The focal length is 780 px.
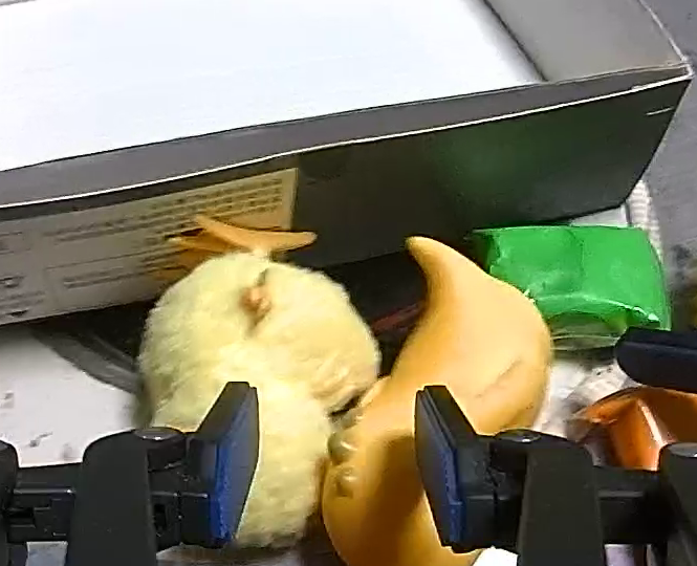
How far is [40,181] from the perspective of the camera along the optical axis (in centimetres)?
18.4

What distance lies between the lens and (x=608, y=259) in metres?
0.248

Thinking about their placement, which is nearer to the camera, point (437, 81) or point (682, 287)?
point (682, 287)

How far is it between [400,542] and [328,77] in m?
0.207

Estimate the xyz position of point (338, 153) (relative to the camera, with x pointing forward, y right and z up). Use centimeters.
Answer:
(20.7, -0.3, 3.5)

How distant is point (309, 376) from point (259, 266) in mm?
31

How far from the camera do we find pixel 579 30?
30.0 cm

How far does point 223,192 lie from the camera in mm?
204

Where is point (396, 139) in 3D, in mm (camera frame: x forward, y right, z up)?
(210, 13, 39)

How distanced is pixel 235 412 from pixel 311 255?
11.8 centimetres

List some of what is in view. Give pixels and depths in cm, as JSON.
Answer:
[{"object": "fluffy yellow chick", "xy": [260, 336], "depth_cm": 19.3}, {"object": "green packet", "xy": [574, 279], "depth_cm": 24.3}, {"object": "empty cardboard box", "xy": [229, 169], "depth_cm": 19.7}, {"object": "orange rubber duck", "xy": [483, 348], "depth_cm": 20.4}]

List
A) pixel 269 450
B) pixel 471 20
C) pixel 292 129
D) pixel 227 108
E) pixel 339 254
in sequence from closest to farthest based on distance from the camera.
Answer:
pixel 269 450
pixel 292 129
pixel 339 254
pixel 227 108
pixel 471 20

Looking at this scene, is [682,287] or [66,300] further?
[682,287]

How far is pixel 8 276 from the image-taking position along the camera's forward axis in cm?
20.7

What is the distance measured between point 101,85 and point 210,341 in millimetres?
160

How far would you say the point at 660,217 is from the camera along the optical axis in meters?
0.293

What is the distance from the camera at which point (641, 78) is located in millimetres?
236

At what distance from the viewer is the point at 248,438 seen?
0.140 meters
